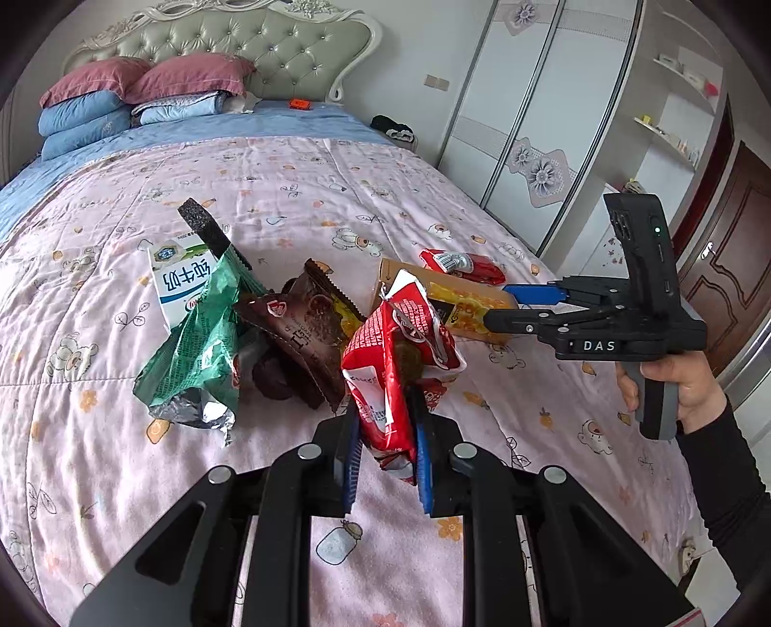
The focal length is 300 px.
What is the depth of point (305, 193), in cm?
38.4
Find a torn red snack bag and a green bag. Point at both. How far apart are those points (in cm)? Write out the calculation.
Torn red snack bag: at (403, 342), depth: about 10.8 cm
Green bag: at (188, 384), depth: about 12.4 cm
Offset across the image: about 10.9 cm
Depth offset = 12.4 - 10.8 = 1.6 cm
Straight-line distance = sqrt(offset across the image^2 + depth offset^2) = sqrt(10.9^2 + 1.6^2) = 11.0 cm
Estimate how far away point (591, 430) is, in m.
0.203
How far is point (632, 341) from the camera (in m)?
0.134
